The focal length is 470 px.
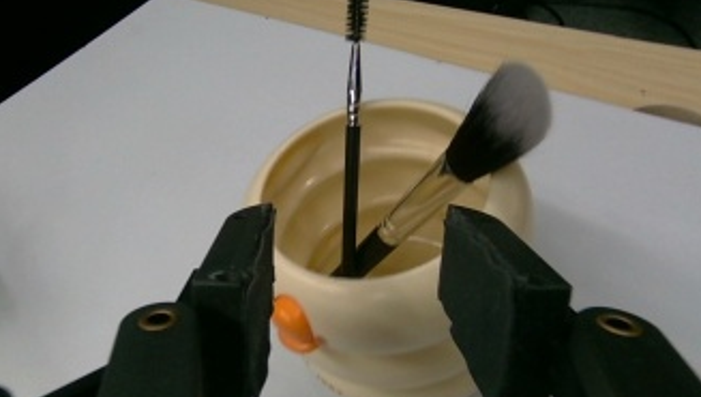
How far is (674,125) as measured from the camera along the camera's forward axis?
27.3cm

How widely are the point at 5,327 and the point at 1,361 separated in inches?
1.01

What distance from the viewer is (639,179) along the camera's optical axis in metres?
0.26

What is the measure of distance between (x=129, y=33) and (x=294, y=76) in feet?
0.87

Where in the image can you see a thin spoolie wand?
(352,110)

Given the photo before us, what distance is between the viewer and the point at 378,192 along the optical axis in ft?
0.71

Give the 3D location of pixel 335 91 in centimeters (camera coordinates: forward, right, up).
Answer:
(36.0, -1.2, 8.2)

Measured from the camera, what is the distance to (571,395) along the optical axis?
69 millimetres

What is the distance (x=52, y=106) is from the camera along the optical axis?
1.489ft

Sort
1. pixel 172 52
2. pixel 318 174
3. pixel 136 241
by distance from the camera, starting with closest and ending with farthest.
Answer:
pixel 318 174 < pixel 136 241 < pixel 172 52

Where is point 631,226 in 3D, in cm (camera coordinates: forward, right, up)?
(23.9, 13.7, -1.4)

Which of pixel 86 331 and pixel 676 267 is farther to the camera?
pixel 86 331

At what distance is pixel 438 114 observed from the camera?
0.576 ft

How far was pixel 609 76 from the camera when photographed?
341 millimetres

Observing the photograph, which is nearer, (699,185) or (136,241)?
(699,185)

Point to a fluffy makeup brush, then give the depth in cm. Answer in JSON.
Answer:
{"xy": [459, 177], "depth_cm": 15.1}

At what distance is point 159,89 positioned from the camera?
424 mm

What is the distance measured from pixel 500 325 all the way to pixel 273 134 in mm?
288

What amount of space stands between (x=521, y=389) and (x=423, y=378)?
3.73 inches
